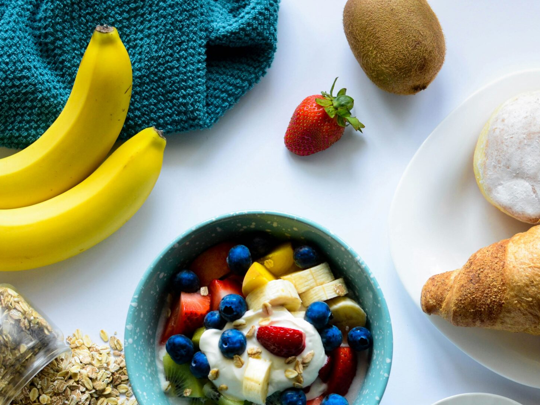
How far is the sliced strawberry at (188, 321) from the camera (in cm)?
72.0
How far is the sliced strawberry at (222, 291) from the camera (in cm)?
72.4
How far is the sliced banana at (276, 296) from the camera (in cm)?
71.3
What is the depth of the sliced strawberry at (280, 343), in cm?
69.1
